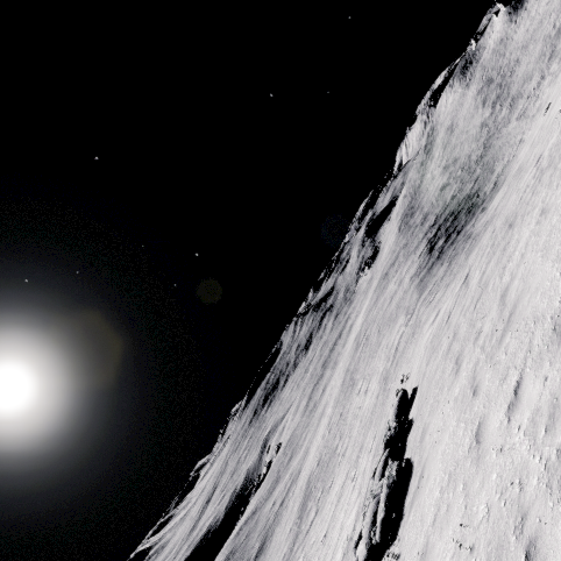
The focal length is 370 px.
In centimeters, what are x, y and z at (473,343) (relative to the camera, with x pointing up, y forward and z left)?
(-153, 943, -472)

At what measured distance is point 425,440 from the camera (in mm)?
9466

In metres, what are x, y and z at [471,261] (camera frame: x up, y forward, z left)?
(0.93, 17.30, -8.69)

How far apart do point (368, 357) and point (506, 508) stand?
34.7m

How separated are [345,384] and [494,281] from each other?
3662cm

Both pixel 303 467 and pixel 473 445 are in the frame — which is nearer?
pixel 473 445

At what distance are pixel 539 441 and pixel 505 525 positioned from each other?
964mm

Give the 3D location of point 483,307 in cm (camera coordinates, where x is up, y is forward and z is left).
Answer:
(-70, 1019, -539)

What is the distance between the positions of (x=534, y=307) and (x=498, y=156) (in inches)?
1645

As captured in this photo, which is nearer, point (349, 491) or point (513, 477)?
point (513, 477)

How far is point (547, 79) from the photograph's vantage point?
38439 millimetres

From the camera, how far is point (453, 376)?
9727 millimetres

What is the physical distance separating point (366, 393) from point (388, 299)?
657 inches

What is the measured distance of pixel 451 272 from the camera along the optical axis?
22684mm

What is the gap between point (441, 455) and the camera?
7600 millimetres

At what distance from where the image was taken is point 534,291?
6.80 metres

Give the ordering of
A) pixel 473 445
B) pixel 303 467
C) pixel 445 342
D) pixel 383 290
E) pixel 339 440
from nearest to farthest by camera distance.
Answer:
pixel 473 445 < pixel 445 342 < pixel 339 440 < pixel 303 467 < pixel 383 290

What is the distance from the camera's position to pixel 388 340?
105ft

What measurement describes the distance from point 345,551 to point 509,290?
1797 cm

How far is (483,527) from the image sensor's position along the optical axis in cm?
467

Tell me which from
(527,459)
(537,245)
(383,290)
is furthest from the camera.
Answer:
(383,290)

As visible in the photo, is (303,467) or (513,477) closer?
(513,477)

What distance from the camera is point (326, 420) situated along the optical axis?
4797cm
